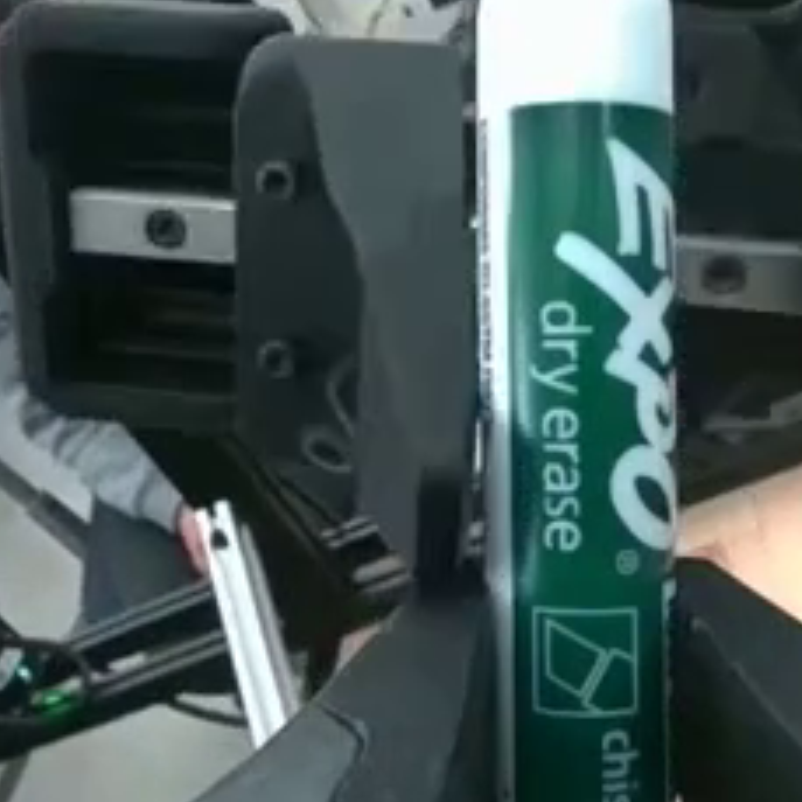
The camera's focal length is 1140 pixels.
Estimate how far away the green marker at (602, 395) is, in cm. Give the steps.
Real size ≈ 1.5 cm
Edge pixels: (486, 396), (672, 395)
Size in the image = sqrt((672 - 486)^2 + (396 - 395)^2) = 186 px
Distance = focal length * real size / size in the image = 1140 * 1.5 / 186 = 9.2 cm
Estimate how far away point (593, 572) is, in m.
0.090
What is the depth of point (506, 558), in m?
0.092
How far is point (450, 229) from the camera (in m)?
0.125
